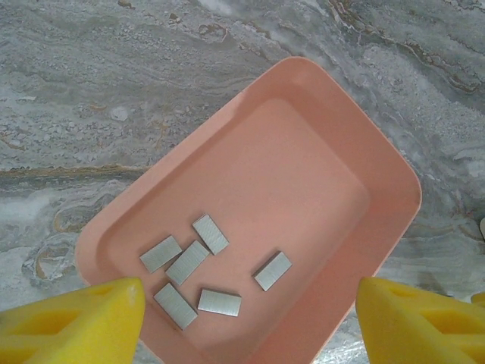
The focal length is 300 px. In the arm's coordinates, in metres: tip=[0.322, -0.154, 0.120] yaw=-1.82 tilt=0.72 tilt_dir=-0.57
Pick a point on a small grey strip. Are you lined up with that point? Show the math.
Small grey strip: at (169, 299)
Where the gripper would land, going straight down: (206, 273)
Gap right in the image ≈ -0.022 m
Gap up in the image ≈ -0.015 m
Image right, in the arm's axes = (cos(yaw), sin(yaw)) = (cos(-1.82), sin(-1.82)) = (-0.247, -0.969)
Image up, in the arm's axes = (-sin(yaw), cos(yaw)) = (0.969, -0.247)
Move = gap right · image right + gap up · image up = -0.022 · (-0.247, -0.969) + (-0.015) · (0.969, -0.247) = (-0.009, 0.025) m
New position = tip + move = (0.322, -0.154) + (-0.009, 0.025) = (0.313, -0.129) m
Distance to move = √((-0.009)² + 0.025²) = 0.027 m
Lined up (within 0.02 m)? 0.027 ≥ 0.02, so no
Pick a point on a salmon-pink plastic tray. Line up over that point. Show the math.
Salmon-pink plastic tray: at (290, 168)
Where the gripper would land, going straight down: (206, 273)
Gap right in the image ≈ 0.059 m
Gap up in the image ≈ 0.073 m
Image right, in the arm's axes = (cos(yaw), sin(yaw)) = (cos(-1.82), sin(-1.82)) = (-0.247, -0.969)
Image up, in the arm's axes = (-sin(yaw), cos(yaw)) = (0.969, -0.247)
Move = gap right · image right + gap up · image up = 0.059 · (-0.247, -0.969) + 0.073 · (0.969, -0.247) = (0.056, -0.075) m
New position = tip + move = (0.322, -0.154) + (0.056, -0.075) = (0.378, -0.229) m
Distance to move = √(0.056² + (-0.075)²) = 0.094 m
Lined up already (within 0.02 m)? 0.094 ≥ 0.02, so no
